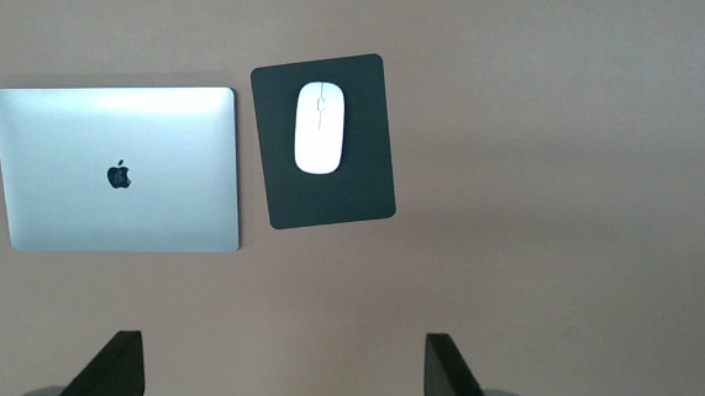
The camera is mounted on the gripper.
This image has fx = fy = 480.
Drawing a vertical line through the silver laptop, how many of the mouse and the silver laptop lie strictly to its right in the picture: none or one?
One

Suppose the image is cut down the middle and the two halves trade places. Would the silver laptop then sit in the left-hand half?
No

Cropping in from just one edge, from which edge, bottom or top, would the silver laptop survive longer than the mouse?
Top

When sorting by increasing size, is it an error if the silver laptop comes later than the mouse?
No

Comparing the mouse with the silver laptop, is it an error to call the mouse the smaller one?
No

If someone viewed this photo upside down, would the mouse look higher than the silver laptop to them?
No

